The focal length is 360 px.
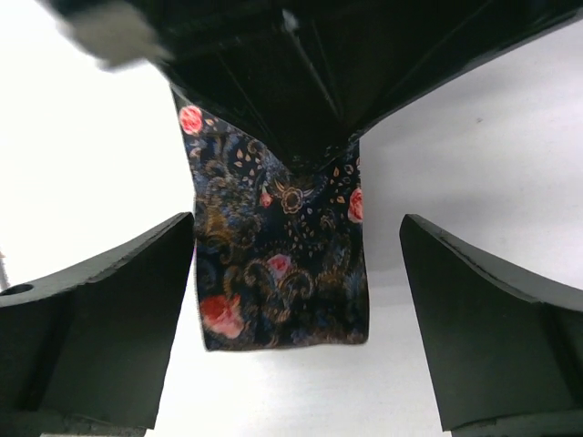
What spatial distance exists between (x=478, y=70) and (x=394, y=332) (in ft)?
0.44

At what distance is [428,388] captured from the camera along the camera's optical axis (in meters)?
0.11

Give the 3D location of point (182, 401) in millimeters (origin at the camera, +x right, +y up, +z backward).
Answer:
(-57, -87, -177)

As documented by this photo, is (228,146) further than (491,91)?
No

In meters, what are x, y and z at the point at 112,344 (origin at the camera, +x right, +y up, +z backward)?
(-0.045, -0.028, -0.085)

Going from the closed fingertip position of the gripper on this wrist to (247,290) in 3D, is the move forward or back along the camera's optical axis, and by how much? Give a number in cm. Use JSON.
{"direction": "back", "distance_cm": 2.6}

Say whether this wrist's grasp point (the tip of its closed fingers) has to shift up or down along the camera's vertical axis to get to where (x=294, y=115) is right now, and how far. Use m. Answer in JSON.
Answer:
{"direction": "up", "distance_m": 0.044}

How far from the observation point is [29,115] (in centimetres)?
17.8

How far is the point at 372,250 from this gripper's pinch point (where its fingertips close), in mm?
46

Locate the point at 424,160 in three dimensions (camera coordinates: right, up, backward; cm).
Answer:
(6.4, 3.4, -17.1)

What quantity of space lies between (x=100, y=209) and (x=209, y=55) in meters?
0.14

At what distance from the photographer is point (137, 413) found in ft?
0.32

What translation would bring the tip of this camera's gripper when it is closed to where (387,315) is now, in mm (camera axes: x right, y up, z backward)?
(47, -26, -24)

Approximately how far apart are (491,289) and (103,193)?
17.5 cm

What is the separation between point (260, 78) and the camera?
2.78 inches

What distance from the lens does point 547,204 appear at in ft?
0.55

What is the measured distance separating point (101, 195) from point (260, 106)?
5.23 inches

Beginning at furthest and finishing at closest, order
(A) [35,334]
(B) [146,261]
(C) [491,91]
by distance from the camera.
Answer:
(C) [491,91], (B) [146,261], (A) [35,334]

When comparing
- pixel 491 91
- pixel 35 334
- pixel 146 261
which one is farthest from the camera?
pixel 491 91

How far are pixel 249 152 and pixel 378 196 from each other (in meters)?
0.08

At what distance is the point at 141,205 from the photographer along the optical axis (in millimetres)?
176

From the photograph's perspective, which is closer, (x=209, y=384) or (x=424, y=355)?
(x=424, y=355)

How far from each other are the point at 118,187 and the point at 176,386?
0.10 m

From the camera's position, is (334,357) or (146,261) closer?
(146,261)

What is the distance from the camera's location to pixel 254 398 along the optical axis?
0.18 m

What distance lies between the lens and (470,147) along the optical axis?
170 millimetres

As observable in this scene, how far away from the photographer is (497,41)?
6.1 centimetres
